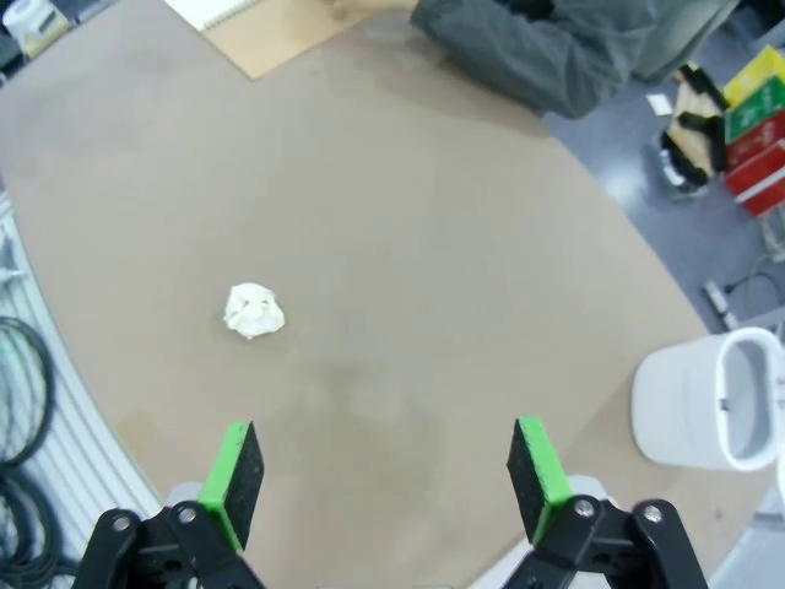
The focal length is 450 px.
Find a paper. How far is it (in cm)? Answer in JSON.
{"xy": [254, 313], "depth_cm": 39.6}
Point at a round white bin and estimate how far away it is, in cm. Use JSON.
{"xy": [704, 399], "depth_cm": 31.9}
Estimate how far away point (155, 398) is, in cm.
38.2
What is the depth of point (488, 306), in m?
0.441
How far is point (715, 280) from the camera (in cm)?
153.1
